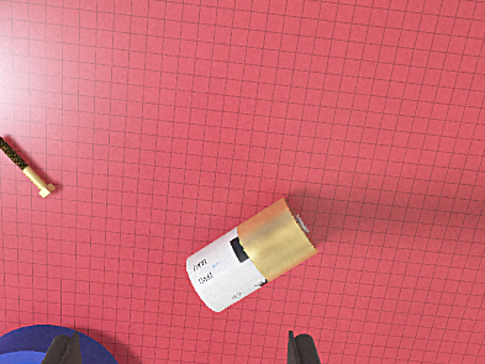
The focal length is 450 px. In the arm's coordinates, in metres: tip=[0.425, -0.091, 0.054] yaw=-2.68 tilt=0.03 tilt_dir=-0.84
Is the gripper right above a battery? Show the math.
Battery: at (251, 256)
Where the gripper would land: (201, 218)
Gap right in the image ≈ 0.026 m
Gap up in the image ≈ -0.006 m
Image right, in the arm's axes = (cos(yaw), sin(yaw)) = (cos(-2.68), sin(-2.68)) = (-0.895, -0.445)
Image up, in the arm's axes = (-sin(yaw), cos(yaw)) = (0.445, -0.895)
Move = gap right * image right + gap up * image up = 0.026 * (-0.895, -0.445) + (-0.006) * (0.445, -0.895) = (-0.026, -0.006) m
Goal = tip + move = (0.425, -0.091) + (-0.026, -0.006) = (0.399, -0.097) m
Length of the move = sqrt((-0.026)^2 + (-0.006)^2) = 0.027 m
Lined up (within 0.02 m)? 0.027 >= 0.02, so no
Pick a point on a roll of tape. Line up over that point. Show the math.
Roll of tape: at (32, 352)
Where the gripper would land: (201, 218)
Gap right in the image ≈ -0.091 m
Gap up in the image ≈ -0.069 m
Image right, in the arm's axes = (cos(yaw), sin(yaw)) = (cos(-2.68), sin(-2.68)) = (-0.895, -0.445)
Image up, in the arm's axes = (-sin(yaw), cos(yaw)) = (0.445, -0.895)
Move = gap right * image right + gap up * image up = -0.091 * (-0.895, -0.445) + (-0.069) * (0.445, -0.895) = (0.051, 0.102) m
Goal = tip + move = (0.425, -0.091) + (0.051, 0.102) = (0.476, 0.011) m
Length of the move = sqrt(0.051^2 + 0.102^2) = 0.114 m
Lined up already (within 0.02 m)? 0.114 >= 0.02, so no
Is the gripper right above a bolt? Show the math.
Bolt: at (25, 168)
Where the gripper would land: (201, 218)
Gap right in the image ≈ -0.090 m
Gap up in the image ≈ 0.030 m
Image right, in the arm's axes = (cos(yaw), sin(yaw)) = (cos(-2.68), sin(-2.68)) = (-0.895, -0.445)
Image up, in the arm's axes = (-sin(yaw), cos(yaw)) = (0.445, -0.895)
Move = gap right * image right + gap up * image up = -0.090 * (-0.895, -0.445) + 0.030 * (0.445, -0.895) = (0.094, 0.013) m
Goal = tip + move = (0.425, -0.091) + (0.094, 0.013) = (0.519, -0.078) m
Length of the move = sqrt(0.094^2 + 0.013^2) = 0.095 m
Lined up (within 0.02 m)? 0.095 >= 0.02, so no
